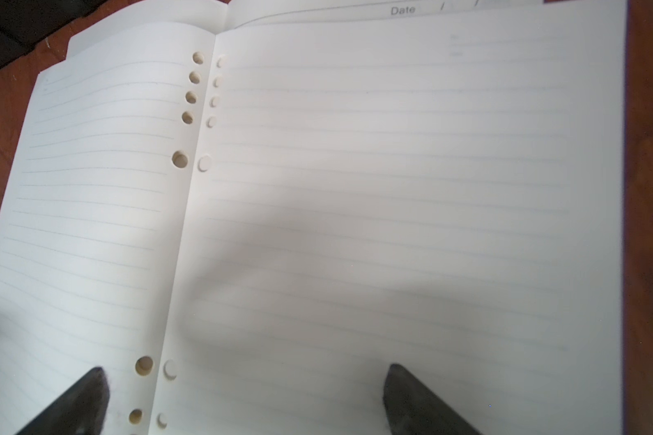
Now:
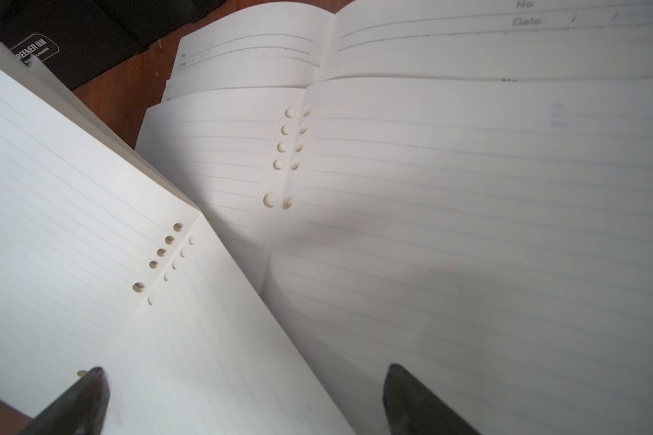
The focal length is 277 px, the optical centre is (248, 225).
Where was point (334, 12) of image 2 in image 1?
[226, 2]
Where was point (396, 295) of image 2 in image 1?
[308, 301]
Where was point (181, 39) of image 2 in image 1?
[71, 38]
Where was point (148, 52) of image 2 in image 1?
[35, 53]
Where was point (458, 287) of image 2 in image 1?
[363, 285]
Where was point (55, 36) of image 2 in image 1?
out of view
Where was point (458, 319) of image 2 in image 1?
[366, 319]
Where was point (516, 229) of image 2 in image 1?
[410, 219]
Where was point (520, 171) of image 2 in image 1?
[408, 160]
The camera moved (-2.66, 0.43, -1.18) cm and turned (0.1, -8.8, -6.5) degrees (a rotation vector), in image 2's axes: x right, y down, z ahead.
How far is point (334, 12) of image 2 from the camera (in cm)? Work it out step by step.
In image 1: (226, 2)
Lens distortion: small, but non-square pixels can throw off triangulation
Depth ≈ 16.9 cm
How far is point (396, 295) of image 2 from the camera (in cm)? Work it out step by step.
In image 1: (308, 301)
Lens distortion: small
Corrected for the turn = (308, 301) rotated by (-0.1, 8.8, 6.5) degrees = (345, 314)
Parallax in x = 345 − 396 = -51 px
Pixels from centre = 345 − 248 = 97 px
Depth = (focal length × move right − pixels from centre × move ahead) / parallax = (277 × (-2.66) − 97 × (-1.18)) / (-51) = (-736.82 − (-114.46)) / (-51) = -622.36 / (-51) = 12.2 cm
